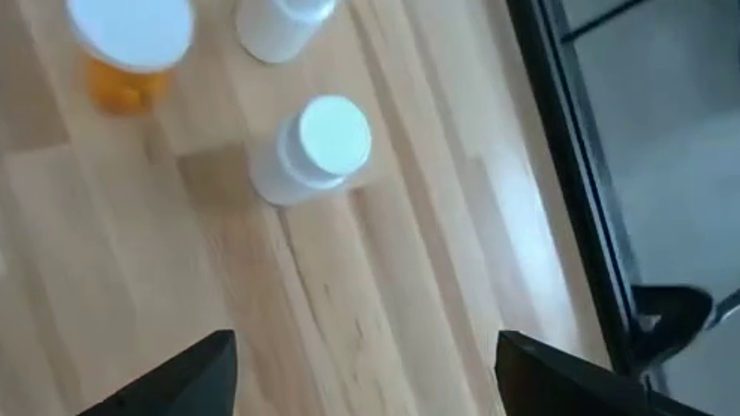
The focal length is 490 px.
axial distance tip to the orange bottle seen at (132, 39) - 10.5 centimetres.
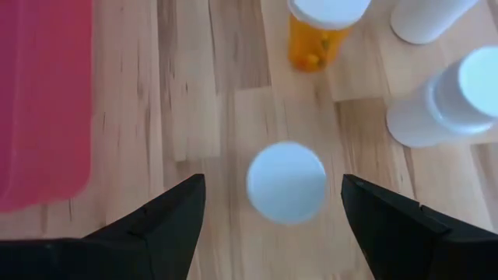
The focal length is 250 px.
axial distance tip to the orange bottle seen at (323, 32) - 5.8 centimetres.
